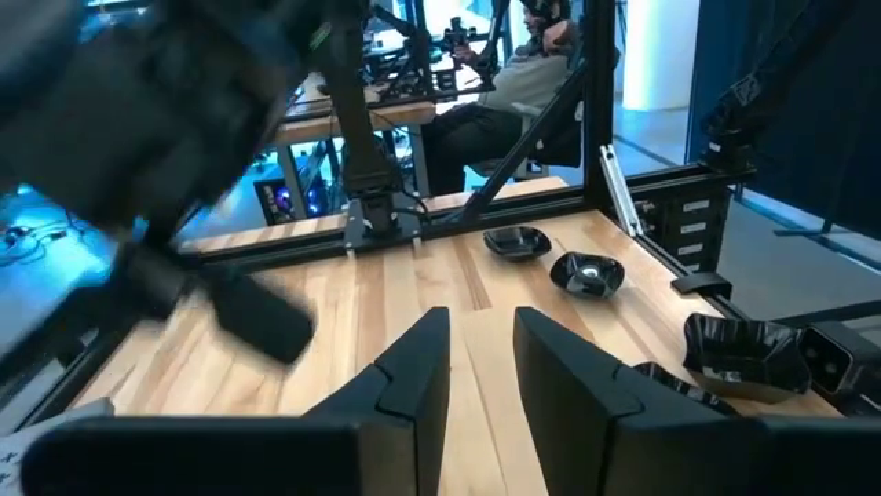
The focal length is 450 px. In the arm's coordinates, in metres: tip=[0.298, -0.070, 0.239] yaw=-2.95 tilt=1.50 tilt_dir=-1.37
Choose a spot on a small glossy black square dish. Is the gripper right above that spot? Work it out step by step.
Small glossy black square dish: at (745, 360)
Spot straight below the gripper: below the picture
Offset right in the picture ≈ 0.229 m
Offset up in the picture ≈ 0.239 m
Picture right, in the arm's axes = (cos(yaw), sin(yaw)) = (cos(-2.95), sin(-2.95)) = (-0.982, -0.190)
Picture up, in the arm's axes = (-sin(yaw), cos(yaw)) = (0.190, -0.982)
Move = offset right · picture right + offset up · picture up = 0.229 · (-0.982, -0.190) + 0.239 · (0.190, -0.982) = (-0.179, -0.278) m
Goal = tip + move = (0.298, -0.070) + (-0.179, -0.278) = (0.119, -0.348) m
Distance to move = √((-0.179)² + (-0.278)²) = 0.331 m
Lined up (within 0.02 m)? 0.331 ≥ 0.02, so no
